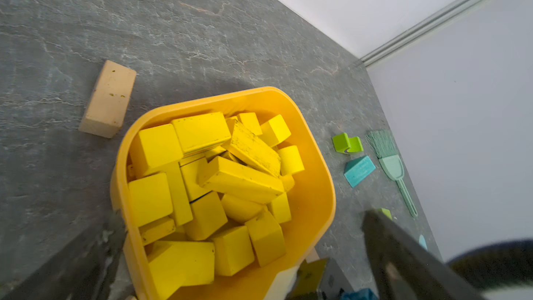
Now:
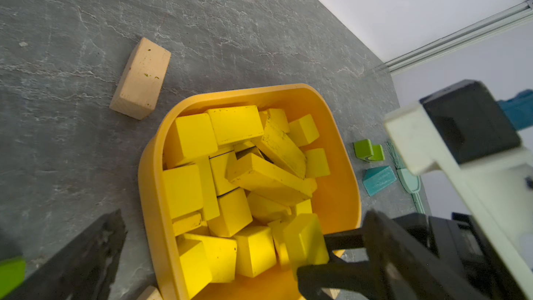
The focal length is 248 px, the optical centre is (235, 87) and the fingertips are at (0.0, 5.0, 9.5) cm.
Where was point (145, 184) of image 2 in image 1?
[115, 198]
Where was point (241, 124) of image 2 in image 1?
[207, 130]
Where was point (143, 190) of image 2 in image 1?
[114, 204]
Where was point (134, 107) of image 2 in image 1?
[102, 126]
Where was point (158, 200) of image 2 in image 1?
[124, 211]
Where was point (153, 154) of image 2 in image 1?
[117, 168]
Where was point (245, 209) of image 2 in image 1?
[219, 211]
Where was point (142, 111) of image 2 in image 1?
[110, 129]
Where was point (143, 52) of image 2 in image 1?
[108, 74]
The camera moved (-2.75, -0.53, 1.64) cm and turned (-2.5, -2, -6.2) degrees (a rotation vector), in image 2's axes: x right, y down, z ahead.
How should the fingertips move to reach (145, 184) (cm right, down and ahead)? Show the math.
In image 1: (115, 198)
Lens distortion: small
Corrected for the turn = (115, 198) rotated by (2.5, 2, 6.2) degrees = (117, 171)
Disparity in x = 117 − 145 = -28 px
Pixels from centre = 117 − 235 = -118 px
Depth = (focal length × move right − pixels from centre × move ahead) / disparity = (248 × (-2.75) − (-118) × 1.64) / (-28) = (-682 − (-193.52)) / (-28) = -488.48 / (-28) = 17.4 cm
Right of the camera ≈ -6.4 cm
Down from the camera ≈ 6.4 cm
Offset = (right, down, depth) − fingertips = (-6.4, 6.4, 17.4) − (0.0, 5.0, 9.5) = (-6.4, 1.4, 7.9) cm
Between the fingers? no
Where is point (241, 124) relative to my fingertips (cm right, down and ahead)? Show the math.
In image 1: (207, 130)
Lens distortion: small
Corrected for the turn = (207, 130) rotated by (2.5, 2, 6.2) degrees = (212, 116)
Disparity in x = 212 − 241 = -29 px
Pixels from centre = 212 − 235 = -23 px
Depth = (focal length × move right − pixels from centre × move ahead) / disparity = (248 × (-2.75) − (-23) × 1.64) / (-29) = (-682 − (-37.72)) / (-29) = -644.28 / (-29) = 22.2 cm
Right of the camera ≈ 0.5 cm
Down from the camera ≈ 3.1 cm
Offset = (right, down, depth) − fingertips = (0.5, 3.1, 22.2) − (0.0, 5.0, 9.5) = (0.5, -1.9, 12.7) cm
Between the fingers? no
